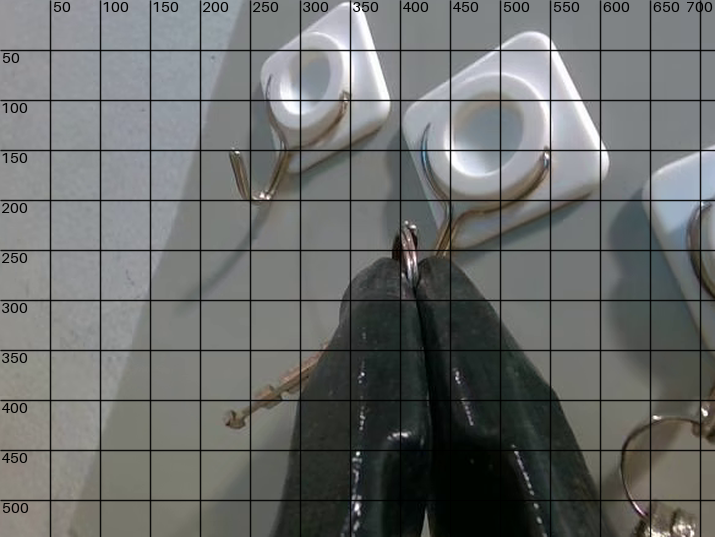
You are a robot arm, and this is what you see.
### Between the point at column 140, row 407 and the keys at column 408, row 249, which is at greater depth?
the point at column 140, row 407

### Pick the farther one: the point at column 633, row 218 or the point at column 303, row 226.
the point at column 303, row 226

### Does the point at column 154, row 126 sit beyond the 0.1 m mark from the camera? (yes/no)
yes

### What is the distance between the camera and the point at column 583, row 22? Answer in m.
~0.112 m

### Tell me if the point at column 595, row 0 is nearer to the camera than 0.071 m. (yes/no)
no

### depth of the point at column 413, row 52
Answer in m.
~0.137 m

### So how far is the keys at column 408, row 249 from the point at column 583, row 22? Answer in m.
~0.066 m

